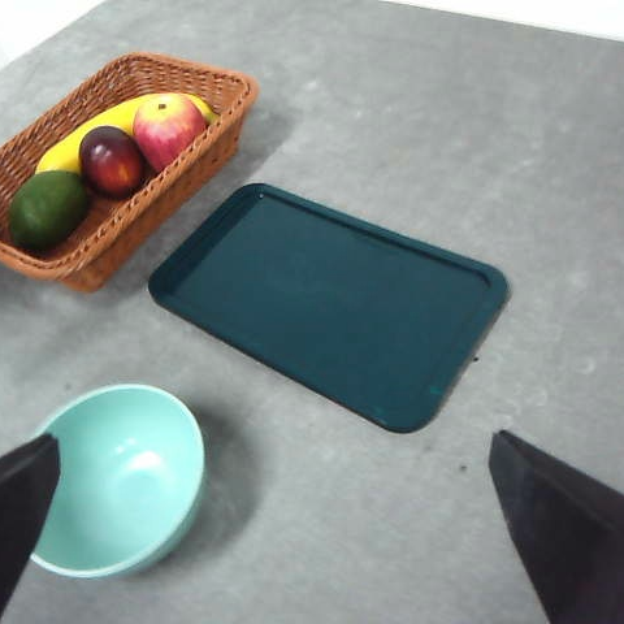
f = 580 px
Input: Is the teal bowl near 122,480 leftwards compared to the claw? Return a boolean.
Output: true
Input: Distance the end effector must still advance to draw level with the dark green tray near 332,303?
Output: 33.6 cm or so.
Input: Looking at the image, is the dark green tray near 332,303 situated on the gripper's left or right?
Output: Should be right.
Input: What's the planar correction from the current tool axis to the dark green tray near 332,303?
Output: Go 4.6 cm to the right and 9.3 cm down.
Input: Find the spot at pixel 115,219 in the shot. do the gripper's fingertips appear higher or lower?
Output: In the shot, the gripper's fingertips appear lower than the spot at pixel 115,219.
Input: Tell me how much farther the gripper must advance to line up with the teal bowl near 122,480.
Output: That'd be 22.7 cm.
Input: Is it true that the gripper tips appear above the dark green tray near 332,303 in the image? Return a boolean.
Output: False.
